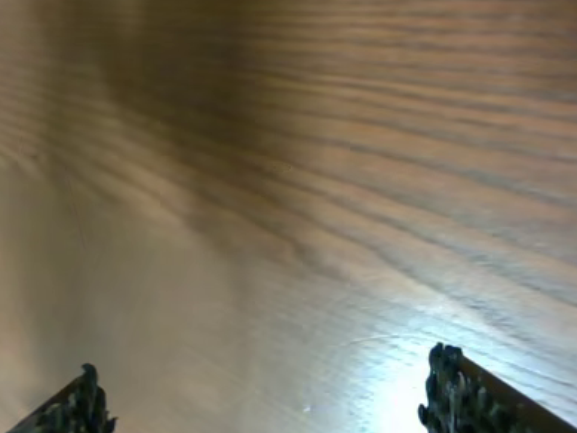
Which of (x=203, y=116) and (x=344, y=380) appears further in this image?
(x=203, y=116)

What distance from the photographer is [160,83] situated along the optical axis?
0.956 ft

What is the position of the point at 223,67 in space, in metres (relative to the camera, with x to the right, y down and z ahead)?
(-0.036, -0.081, 0.262)

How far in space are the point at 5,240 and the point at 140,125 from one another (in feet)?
0.740

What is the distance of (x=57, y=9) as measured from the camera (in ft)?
1.140

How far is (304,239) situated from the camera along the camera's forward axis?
242 mm

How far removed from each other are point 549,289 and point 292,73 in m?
0.146

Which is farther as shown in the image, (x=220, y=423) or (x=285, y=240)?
(x=220, y=423)

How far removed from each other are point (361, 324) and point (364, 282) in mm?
20

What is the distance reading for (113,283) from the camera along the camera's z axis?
13.26 inches

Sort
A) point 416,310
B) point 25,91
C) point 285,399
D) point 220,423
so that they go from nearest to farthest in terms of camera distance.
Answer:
point 416,310 → point 285,399 → point 220,423 → point 25,91

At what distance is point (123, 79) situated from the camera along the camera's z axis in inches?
12.21

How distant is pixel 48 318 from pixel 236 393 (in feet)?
0.696

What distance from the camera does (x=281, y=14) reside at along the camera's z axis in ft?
0.784

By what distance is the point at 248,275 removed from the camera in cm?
26.5

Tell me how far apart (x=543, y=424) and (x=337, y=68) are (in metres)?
0.183

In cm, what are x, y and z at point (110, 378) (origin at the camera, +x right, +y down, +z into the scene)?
(-13.5, 12.3, 35.0)

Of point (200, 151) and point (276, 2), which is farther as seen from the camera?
point (200, 151)

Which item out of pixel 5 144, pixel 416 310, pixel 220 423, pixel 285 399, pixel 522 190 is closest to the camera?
pixel 522 190

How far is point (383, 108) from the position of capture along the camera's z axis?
0.214m

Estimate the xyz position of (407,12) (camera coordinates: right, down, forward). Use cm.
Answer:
(4.8, -8.4, 20.5)

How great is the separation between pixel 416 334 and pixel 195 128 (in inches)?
6.45

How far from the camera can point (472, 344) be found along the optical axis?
20.1cm
